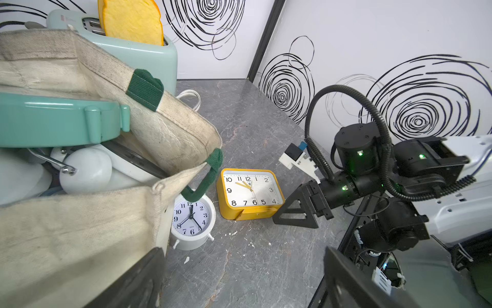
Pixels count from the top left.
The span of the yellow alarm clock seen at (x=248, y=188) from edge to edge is 156 mm.
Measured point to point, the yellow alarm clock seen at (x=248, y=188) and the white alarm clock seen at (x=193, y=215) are 138 mm apart.
